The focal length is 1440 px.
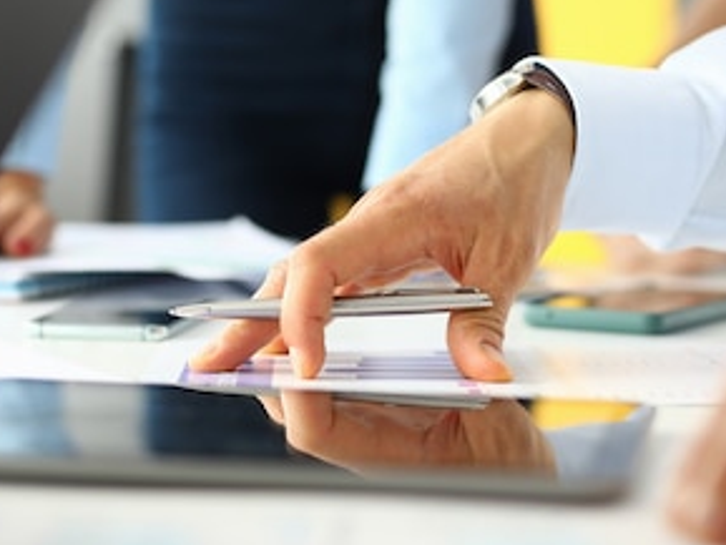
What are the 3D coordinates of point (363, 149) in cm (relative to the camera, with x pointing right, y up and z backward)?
(0, 15, -176)

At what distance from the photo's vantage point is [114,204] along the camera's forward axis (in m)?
3.06

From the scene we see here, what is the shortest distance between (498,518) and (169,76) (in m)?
1.41

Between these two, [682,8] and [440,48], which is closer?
[440,48]

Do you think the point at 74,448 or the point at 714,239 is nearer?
the point at 74,448

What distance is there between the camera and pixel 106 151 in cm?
313

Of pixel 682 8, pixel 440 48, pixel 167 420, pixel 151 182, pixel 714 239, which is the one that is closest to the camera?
pixel 167 420

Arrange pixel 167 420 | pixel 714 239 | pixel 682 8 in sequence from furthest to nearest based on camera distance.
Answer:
pixel 682 8
pixel 714 239
pixel 167 420

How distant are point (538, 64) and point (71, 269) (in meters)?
0.41

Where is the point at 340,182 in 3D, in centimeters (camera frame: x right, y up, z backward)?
(-3, 11, -179)

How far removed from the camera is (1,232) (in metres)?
1.29

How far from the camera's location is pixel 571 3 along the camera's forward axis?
3.00 metres

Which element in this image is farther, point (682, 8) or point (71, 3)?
point (682, 8)

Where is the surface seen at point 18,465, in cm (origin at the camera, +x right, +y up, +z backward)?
(-10, -5, -41)

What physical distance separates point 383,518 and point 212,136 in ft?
4.55

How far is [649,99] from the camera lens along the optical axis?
85 cm

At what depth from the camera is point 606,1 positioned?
9.69 feet

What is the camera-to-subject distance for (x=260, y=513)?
367mm

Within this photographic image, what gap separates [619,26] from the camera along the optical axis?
294 centimetres

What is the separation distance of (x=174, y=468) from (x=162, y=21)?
1392 millimetres

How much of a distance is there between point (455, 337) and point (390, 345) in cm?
7

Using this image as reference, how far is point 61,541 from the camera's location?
0.34m

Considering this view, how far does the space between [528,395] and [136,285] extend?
498mm
